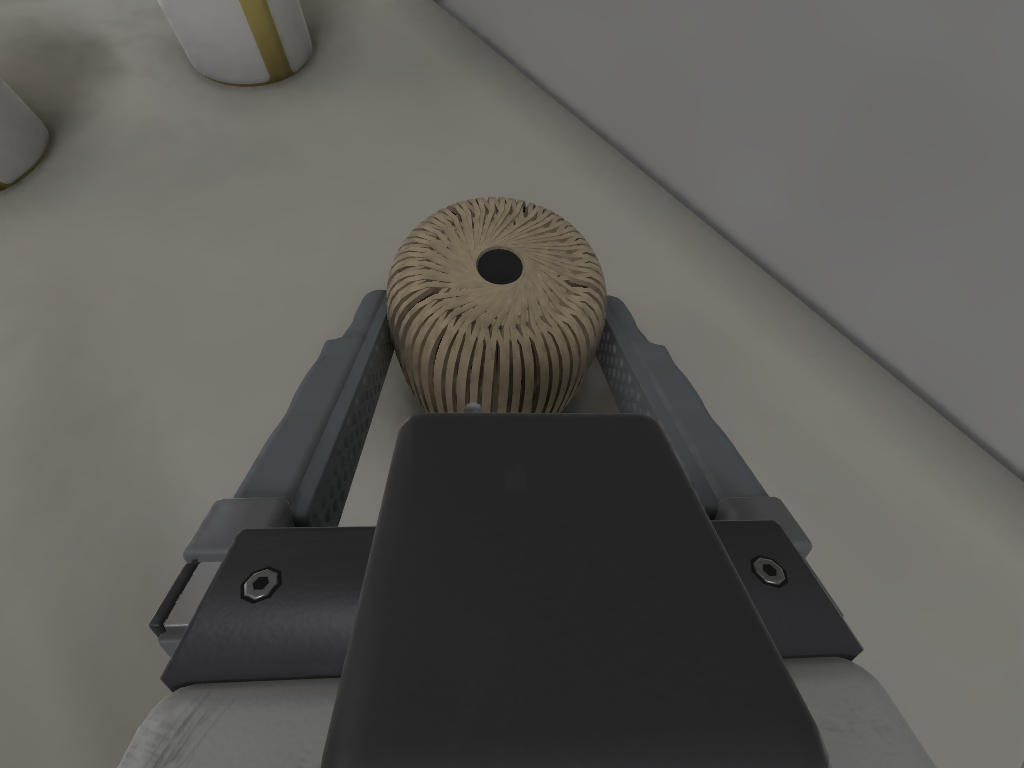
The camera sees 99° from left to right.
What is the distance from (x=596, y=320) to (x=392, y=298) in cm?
6.3

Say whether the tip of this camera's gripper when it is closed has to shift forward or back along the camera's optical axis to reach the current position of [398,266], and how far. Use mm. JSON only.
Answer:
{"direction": "back", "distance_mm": 33}

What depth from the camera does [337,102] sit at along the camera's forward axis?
268 millimetres

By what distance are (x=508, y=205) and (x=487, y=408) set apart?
6.7 centimetres

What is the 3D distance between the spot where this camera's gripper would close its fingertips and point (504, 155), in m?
0.143

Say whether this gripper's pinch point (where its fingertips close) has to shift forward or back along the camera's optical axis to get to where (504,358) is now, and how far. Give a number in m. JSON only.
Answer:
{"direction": "back", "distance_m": 0.044}

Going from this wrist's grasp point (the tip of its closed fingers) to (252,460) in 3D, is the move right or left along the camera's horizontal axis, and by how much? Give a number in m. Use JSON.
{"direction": "left", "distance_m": 0.097}

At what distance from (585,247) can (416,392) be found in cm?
7.6

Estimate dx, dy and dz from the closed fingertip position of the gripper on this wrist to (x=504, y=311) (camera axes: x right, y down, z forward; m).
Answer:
(0.004, 0.006, -0.040)

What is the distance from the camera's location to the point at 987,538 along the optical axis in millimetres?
182

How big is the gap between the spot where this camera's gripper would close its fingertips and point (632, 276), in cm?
9.6

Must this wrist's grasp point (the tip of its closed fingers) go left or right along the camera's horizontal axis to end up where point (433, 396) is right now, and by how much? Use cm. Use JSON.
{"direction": "left", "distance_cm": 2.0}

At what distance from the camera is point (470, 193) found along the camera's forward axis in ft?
0.800

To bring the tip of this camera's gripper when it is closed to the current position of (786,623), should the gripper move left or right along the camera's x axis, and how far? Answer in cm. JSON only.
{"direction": "right", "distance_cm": 4.0}

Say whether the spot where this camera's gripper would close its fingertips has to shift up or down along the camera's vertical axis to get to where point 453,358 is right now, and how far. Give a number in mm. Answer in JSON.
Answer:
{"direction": "down", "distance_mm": 20}

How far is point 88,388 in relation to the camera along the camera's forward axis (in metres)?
0.181

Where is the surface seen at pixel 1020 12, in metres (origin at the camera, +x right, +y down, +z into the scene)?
(0.151, -0.110, 0.129)

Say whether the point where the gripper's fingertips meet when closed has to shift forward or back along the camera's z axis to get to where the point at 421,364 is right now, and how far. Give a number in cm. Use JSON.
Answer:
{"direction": "back", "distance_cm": 3.5}

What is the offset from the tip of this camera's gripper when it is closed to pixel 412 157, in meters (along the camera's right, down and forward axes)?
(-0.051, -0.104, 0.086)

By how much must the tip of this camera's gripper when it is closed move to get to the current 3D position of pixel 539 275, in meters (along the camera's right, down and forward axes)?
(0.014, -0.006, -0.034)
